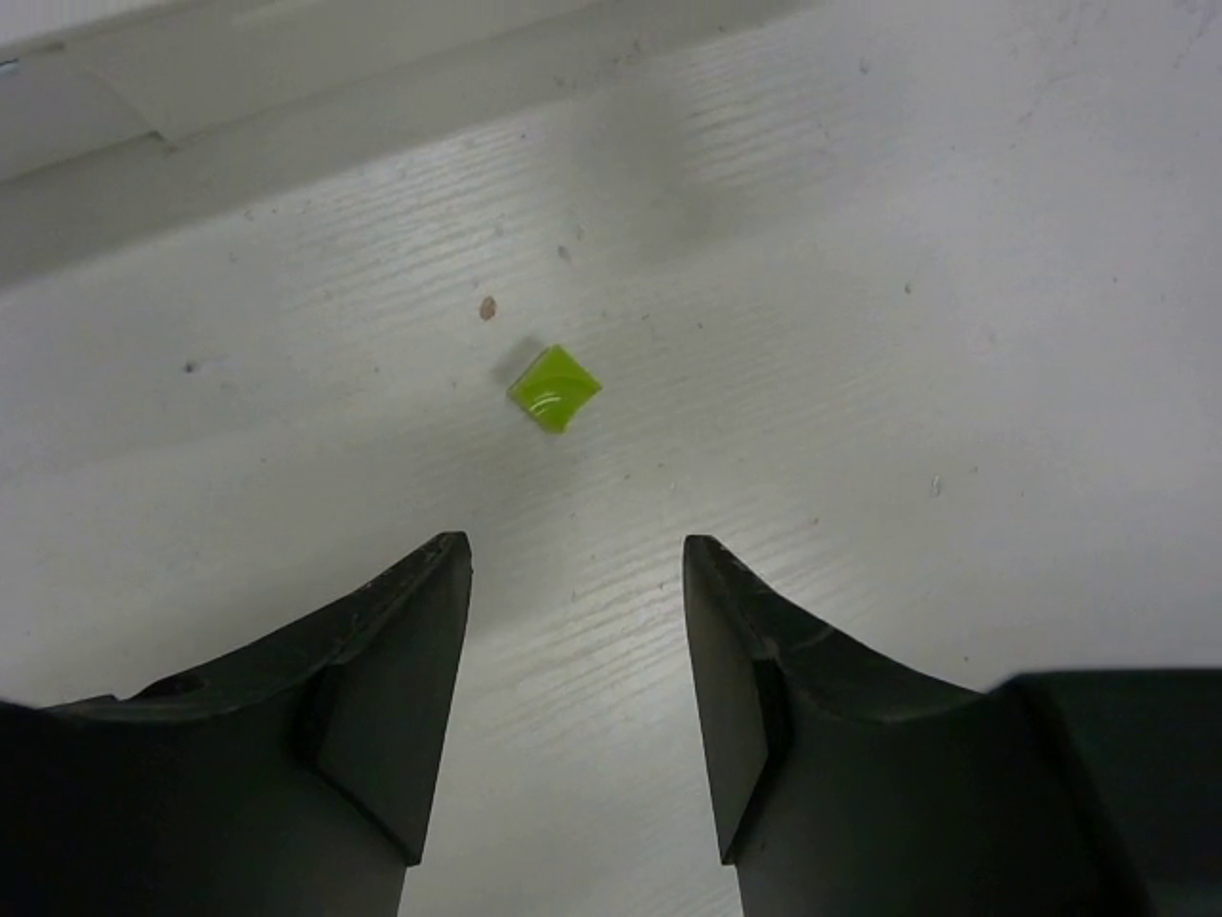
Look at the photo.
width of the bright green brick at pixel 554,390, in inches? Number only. 0.7
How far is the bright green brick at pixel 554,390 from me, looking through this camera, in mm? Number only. 182
